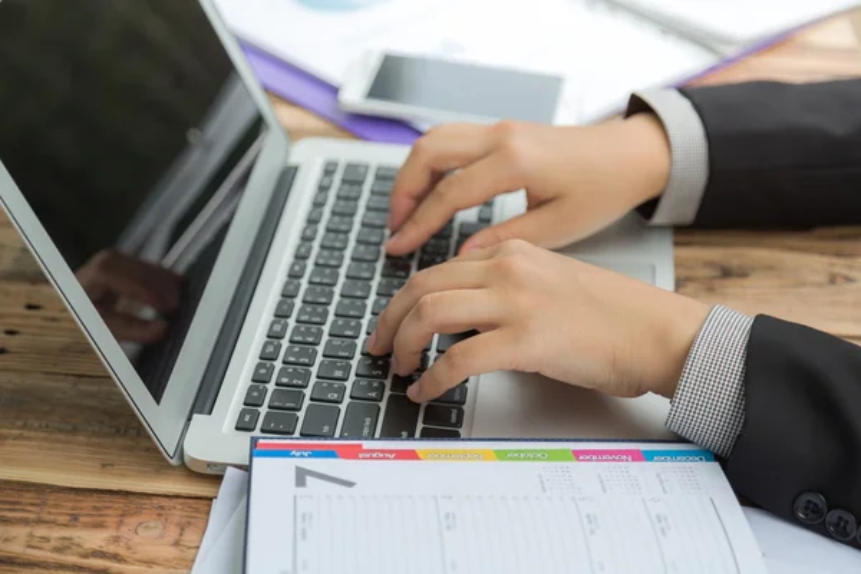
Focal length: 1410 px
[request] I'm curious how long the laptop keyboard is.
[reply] 26 cm.
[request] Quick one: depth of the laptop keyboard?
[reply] 133 cm.
